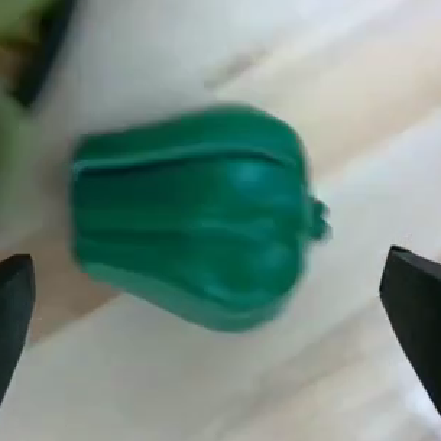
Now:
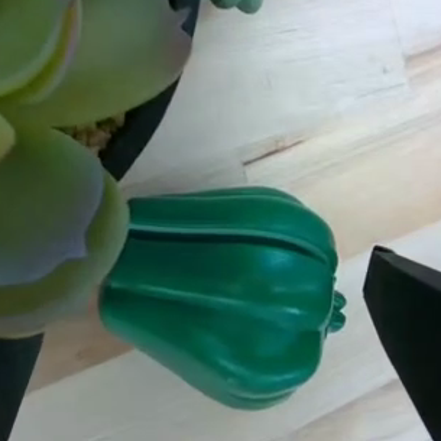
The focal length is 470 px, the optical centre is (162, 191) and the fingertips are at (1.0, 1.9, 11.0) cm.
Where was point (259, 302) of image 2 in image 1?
[232, 219]
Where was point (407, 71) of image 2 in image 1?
out of view
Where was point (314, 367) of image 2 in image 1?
[298, 278]
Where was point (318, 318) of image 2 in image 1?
[295, 226]
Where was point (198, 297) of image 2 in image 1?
[171, 225]
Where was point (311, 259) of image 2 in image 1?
[279, 166]
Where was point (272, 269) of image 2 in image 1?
[241, 183]
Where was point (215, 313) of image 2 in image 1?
[191, 239]
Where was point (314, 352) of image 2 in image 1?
[295, 261]
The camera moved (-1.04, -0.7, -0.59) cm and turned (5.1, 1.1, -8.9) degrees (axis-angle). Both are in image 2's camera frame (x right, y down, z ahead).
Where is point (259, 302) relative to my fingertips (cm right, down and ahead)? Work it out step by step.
In image 1: (232, 219)
Lens distortion: small
With the camera's turn undone = (232, 219) rotated by (-5.1, -1.1, 8.9) degrees = (215, 271)
Parallax in x = 215 - 259 = -44 px
Pixels from centre = 215 - 162 = 53 px
Depth = (focal length · move right - pixels from centre · move ahead) / parallax = (470 · (-1.04) - 53 · (-0.59)) / (-44) = (-488.8 - (-31.27)) / (-44) = -457.53 / (-44) = 10.4 cm
Right of the camera = (x - centre x) · depth / focal length = (259 - 162) · 10.4 / 470 = 2.1 cm
Down from the camera = (y - centre y) · depth / focal length = (302 - 191) · 10.4 / 470 = 2.5 cm
Offset = (right, down, depth) - fingertips = (2.1, 2.5, 10.4) - (1.0, 1.9, 11.0) = (1.1, 0.6, -0.6) cm
If I closed now, would that point be between the fingertips? yes
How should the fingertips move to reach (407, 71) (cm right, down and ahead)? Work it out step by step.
In image 1: out of view, so can't triangulate
Estimated depth ≈ 14.6 cm
Right of the camera = (x - centre x) · depth / focal length = (407 - 162) · 14.6 / 470 = 7.6 cm
Down from the camera = (y - centre y) · depth / focal length = (71 - 191) · 14.6 / 470 = -3.7 cm
Offset = (right, down, depth) - fingertips = (7.6, -3.7, 14.6) - (1.0, 1.9, 11.0) = (6.6, -5.6, 3.6) cm
If I closed now, would that point be between the fingertips? no
